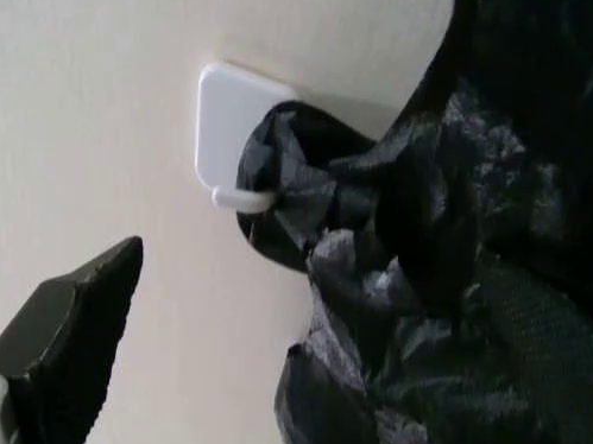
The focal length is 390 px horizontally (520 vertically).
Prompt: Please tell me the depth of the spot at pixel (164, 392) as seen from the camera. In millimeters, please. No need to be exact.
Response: 297 millimetres

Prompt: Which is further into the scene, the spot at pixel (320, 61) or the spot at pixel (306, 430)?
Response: The spot at pixel (306, 430)

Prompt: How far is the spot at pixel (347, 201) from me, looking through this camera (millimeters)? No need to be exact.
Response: 133 millimetres

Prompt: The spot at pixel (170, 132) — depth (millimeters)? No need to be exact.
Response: 194 millimetres

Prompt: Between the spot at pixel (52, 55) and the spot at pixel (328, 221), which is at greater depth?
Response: The spot at pixel (52, 55)

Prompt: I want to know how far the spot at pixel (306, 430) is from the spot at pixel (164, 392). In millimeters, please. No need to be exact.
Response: 154 millimetres

